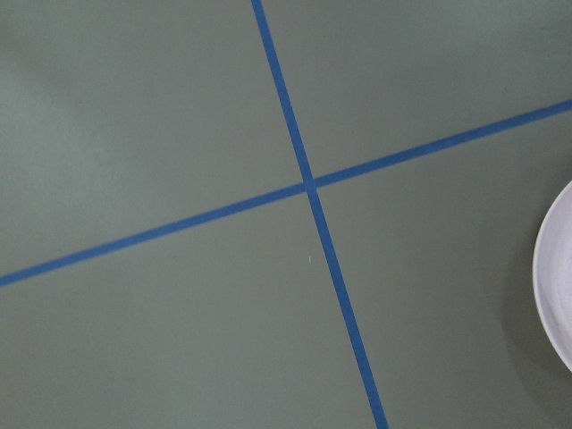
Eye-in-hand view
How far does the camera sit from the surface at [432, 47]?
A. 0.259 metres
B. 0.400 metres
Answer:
B
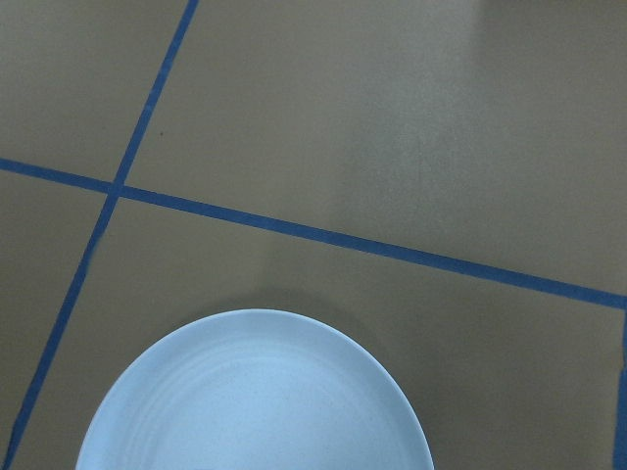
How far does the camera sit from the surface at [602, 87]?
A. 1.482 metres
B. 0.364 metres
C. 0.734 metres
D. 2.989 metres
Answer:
B
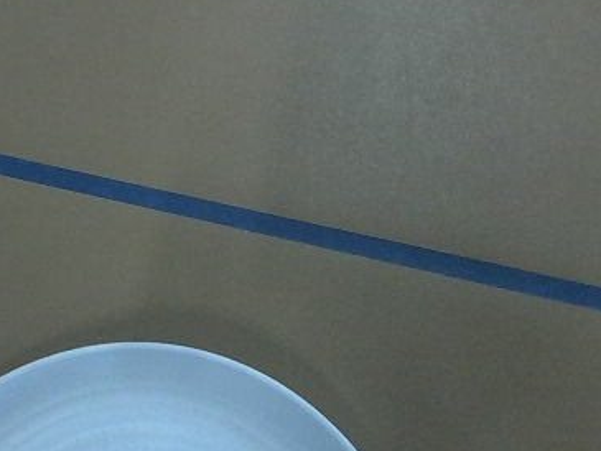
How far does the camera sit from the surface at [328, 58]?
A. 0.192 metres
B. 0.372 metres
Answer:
B
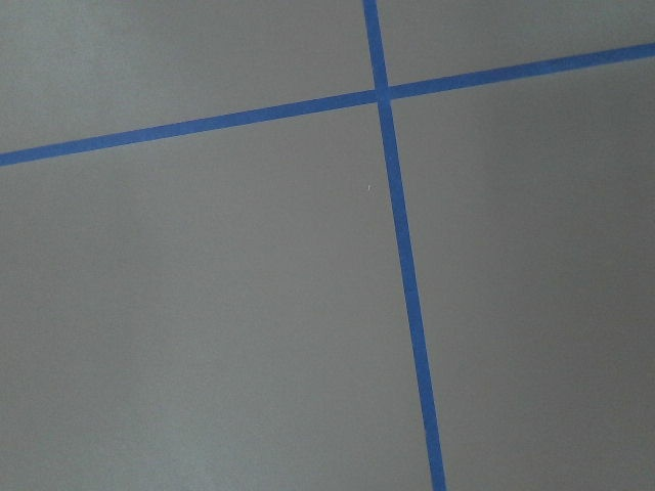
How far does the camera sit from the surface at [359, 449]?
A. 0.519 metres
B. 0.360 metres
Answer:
B
